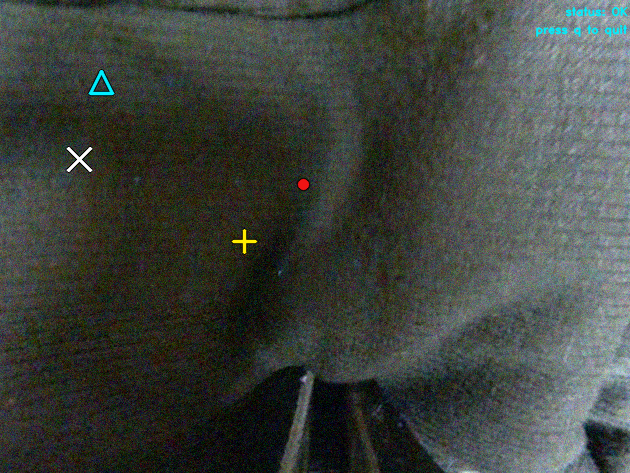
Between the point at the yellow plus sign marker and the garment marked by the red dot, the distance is sixteen millimetres.
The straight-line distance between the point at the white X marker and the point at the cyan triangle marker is fourteen millimetres.
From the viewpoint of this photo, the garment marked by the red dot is eighty-three millimetres away.
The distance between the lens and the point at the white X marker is seventy-four millimetres.
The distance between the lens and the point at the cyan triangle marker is seventy-three millimetres.
